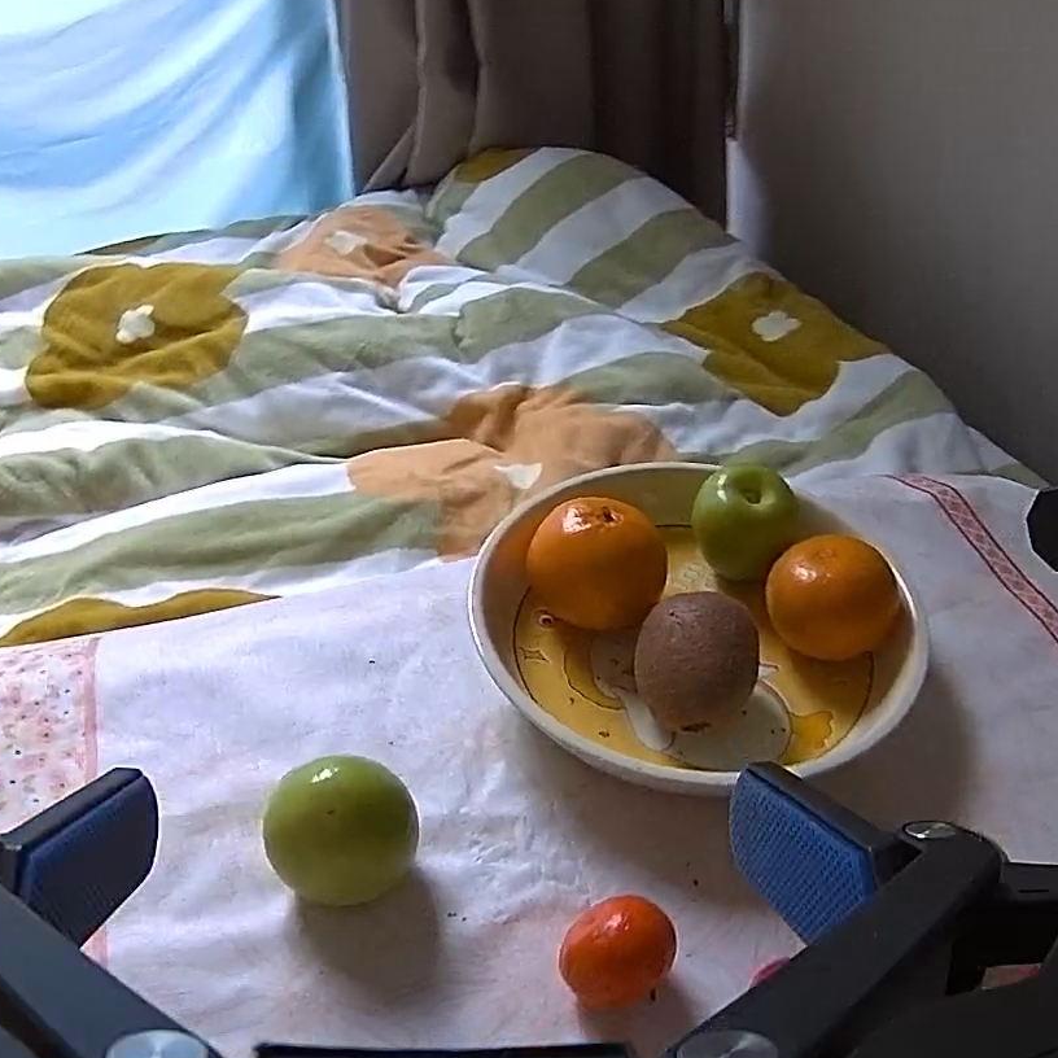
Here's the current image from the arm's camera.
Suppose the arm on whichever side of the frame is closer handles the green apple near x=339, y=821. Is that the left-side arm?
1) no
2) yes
2)
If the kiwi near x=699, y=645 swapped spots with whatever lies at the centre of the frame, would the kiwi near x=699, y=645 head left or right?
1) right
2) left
2)
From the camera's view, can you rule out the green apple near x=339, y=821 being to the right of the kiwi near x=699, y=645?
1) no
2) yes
2)
